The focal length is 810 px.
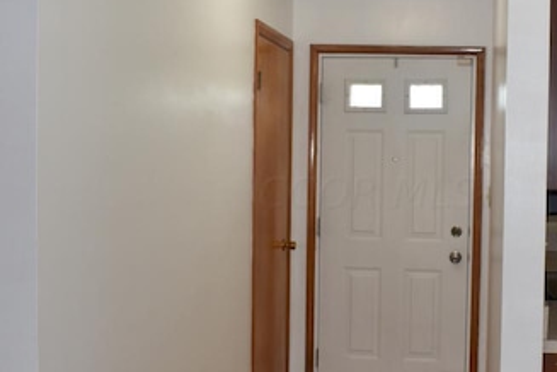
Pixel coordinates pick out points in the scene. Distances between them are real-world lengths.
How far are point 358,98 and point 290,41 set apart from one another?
0.52 meters

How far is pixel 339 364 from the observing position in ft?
16.1

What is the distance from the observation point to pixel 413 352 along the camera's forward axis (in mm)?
4801

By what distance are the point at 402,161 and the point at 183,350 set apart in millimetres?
2114

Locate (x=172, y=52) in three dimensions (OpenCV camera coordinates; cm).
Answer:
(-37, -48, 296)

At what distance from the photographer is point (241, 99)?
12.5 ft

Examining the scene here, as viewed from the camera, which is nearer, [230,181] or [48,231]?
[48,231]

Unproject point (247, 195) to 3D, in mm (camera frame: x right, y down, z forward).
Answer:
(-145, 46, 3970)

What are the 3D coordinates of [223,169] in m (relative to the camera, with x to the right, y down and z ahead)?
(-0.23, -0.07, 3.58)

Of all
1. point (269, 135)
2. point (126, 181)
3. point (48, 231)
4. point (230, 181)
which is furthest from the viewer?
point (269, 135)

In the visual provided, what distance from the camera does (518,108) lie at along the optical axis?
2219 mm

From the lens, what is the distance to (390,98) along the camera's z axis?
187 inches

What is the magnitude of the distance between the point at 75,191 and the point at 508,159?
1199mm

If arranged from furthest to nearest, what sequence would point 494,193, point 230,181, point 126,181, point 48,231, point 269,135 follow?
point 269,135, point 230,181, point 494,193, point 126,181, point 48,231

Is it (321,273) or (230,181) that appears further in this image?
(321,273)

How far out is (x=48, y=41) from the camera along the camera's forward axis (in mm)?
2124

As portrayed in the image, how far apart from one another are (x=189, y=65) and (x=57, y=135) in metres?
1.04

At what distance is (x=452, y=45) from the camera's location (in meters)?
4.68

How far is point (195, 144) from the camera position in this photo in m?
3.20

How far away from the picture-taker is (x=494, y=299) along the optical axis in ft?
9.97

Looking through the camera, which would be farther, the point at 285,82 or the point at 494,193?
the point at 285,82

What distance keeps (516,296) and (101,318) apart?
3.97ft

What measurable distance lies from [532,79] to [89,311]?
1.41 metres
